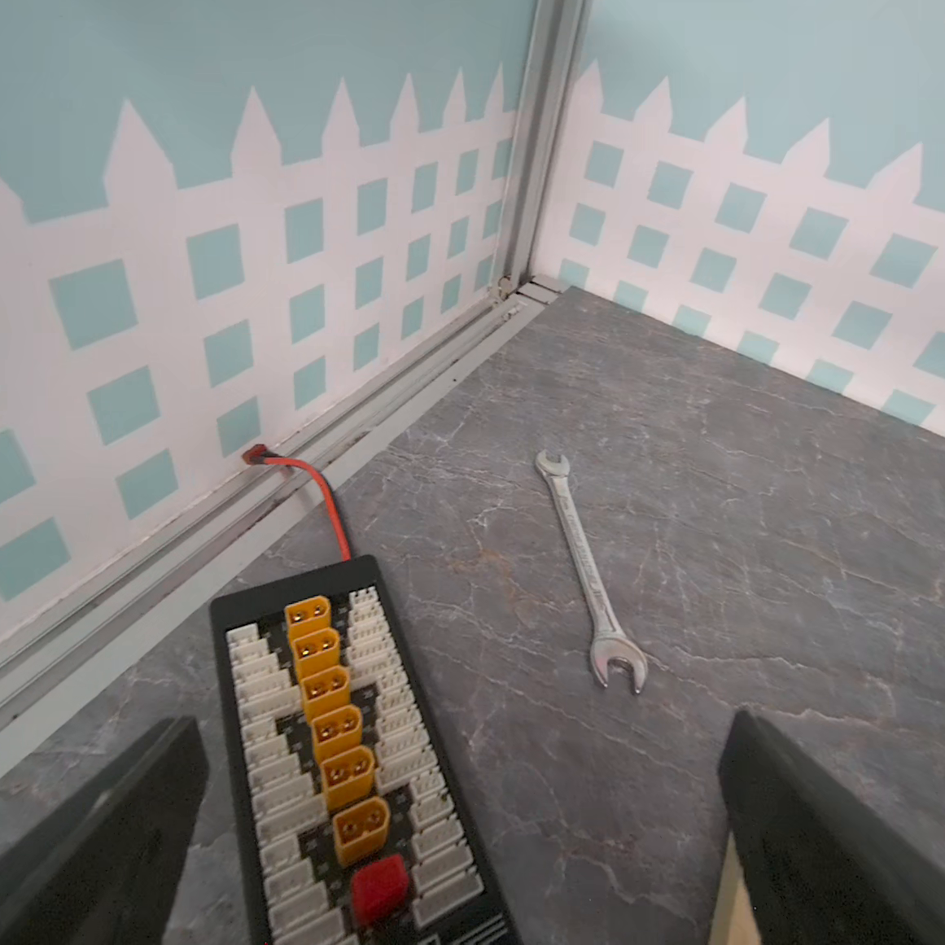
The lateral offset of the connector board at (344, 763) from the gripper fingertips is 35 millimeters to the left.
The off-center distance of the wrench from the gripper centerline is 63 millimeters to the right.
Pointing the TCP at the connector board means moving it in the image down.
